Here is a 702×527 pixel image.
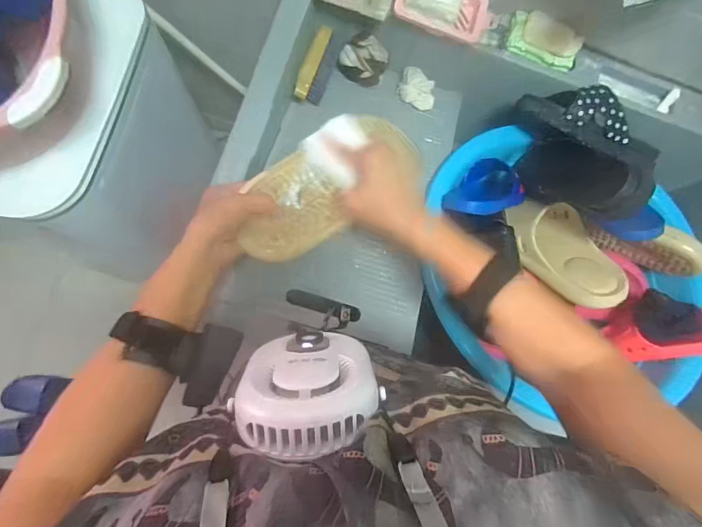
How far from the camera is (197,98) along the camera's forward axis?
39.20 inches

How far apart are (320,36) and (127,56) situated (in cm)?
30.6

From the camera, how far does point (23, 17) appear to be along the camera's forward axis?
50.8 cm

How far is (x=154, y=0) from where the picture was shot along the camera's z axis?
0.744m

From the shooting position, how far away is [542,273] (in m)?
0.594

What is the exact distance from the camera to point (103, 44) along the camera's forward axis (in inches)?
23.51

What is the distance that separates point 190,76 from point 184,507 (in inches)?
40.29

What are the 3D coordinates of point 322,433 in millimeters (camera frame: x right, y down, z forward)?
(-15, 87, 199)

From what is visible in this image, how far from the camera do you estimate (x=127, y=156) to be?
650 millimetres

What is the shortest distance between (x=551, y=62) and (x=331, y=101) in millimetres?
323

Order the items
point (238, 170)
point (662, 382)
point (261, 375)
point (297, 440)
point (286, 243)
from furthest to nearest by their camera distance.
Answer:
point (662, 382) > point (238, 170) > point (286, 243) > point (261, 375) > point (297, 440)

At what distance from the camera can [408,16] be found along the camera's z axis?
531 mm

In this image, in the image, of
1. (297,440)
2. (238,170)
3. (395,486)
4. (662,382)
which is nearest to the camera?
(395,486)

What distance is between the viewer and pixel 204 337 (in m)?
0.351

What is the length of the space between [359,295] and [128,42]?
0.534 metres

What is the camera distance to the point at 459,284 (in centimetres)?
35.7

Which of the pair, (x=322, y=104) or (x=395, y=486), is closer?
(x=395, y=486)

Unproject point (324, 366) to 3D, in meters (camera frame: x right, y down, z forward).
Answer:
(-0.016, 0.063, 0.240)

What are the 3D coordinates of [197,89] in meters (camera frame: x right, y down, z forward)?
(-0.386, -0.438, 0.986)

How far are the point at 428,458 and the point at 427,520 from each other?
32mm

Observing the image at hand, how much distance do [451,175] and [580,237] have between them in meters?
0.227

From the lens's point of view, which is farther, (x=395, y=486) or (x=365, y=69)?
(x=365, y=69)

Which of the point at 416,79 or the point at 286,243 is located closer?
the point at 286,243
